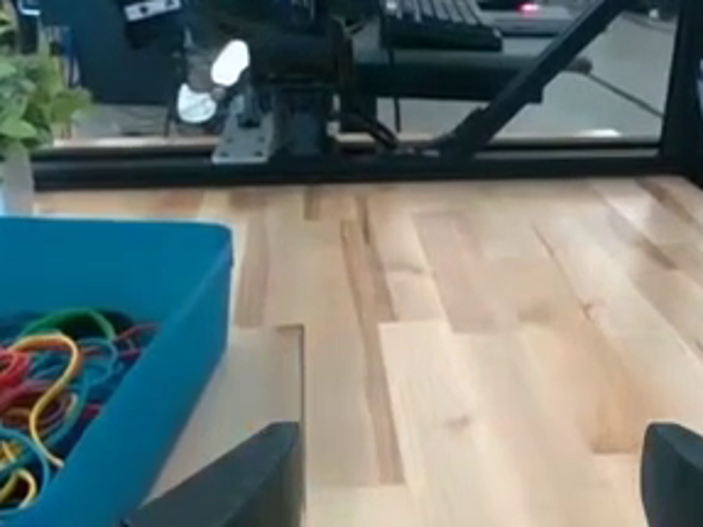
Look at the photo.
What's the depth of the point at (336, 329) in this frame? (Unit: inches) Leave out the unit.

19.7

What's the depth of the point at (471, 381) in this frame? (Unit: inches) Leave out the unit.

17.8

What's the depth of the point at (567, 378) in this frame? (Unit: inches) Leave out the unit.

17.8

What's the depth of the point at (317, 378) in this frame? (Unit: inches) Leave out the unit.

18.0

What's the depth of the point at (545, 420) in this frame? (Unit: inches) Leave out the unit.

16.5

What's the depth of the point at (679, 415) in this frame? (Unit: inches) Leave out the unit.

16.4

